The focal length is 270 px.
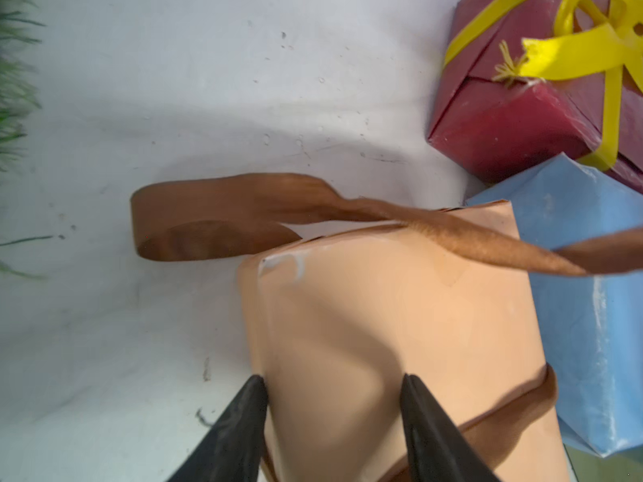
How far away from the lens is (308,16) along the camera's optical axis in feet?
0.541

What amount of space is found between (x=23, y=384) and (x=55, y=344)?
0.015m

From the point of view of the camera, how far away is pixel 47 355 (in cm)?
11.0

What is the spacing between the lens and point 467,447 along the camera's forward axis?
0.063 m

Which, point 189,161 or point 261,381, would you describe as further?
point 189,161

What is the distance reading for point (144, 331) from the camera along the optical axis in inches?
4.79

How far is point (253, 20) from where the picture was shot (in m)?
0.152

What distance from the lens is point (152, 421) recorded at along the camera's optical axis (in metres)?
0.120

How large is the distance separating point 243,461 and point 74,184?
0.394 ft

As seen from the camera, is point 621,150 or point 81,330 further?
point 621,150

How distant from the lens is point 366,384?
0.088m

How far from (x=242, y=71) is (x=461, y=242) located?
0.450ft

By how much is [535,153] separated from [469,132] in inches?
1.66

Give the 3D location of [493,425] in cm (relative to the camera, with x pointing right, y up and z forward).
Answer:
(6.8, -6.9, 10.4)

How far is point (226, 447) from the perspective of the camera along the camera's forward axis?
0.209 ft

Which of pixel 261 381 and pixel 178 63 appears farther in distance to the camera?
pixel 178 63

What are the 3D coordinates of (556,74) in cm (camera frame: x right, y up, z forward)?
(11.2, 7.4, 12.1)
